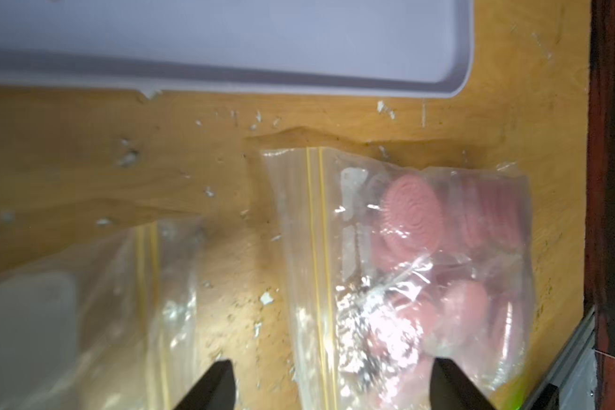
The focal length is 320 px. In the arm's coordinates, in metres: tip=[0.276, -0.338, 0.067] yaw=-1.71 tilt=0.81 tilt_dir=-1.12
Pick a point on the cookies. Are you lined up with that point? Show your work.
Cookies: pixel (410, 215)
Where the gripper would land, going straight down: (242, 315)
Gap right in the image ~ 0.081 m
Gap up in the image ~ 0.038 m
Image right, in the arm's axes = (cos(yaw), sin(yaw)) = (cos(-1.71), sin(-1.71)) = (-0.139, -0.990)
Image up, in the arm's axes = (-sin(yaw), cos(yaw)) = (0.990, -0.139)
Move = gap right * image right + gap up * image up = 0.081 * (-0.139, -0.990) + 0.038 * (0.990, -0.139) = (0.026, -0.085) m
New position = tip + move = (0.276, -0.338) + (0.026, -0.085) = (0.302, -0.423) m
Distance to move = sqrt(0.026**2 + (-0.085)**2) = 0.089 m
Lined up (within 0.02 m)? 0.089 >= 0.02, so no
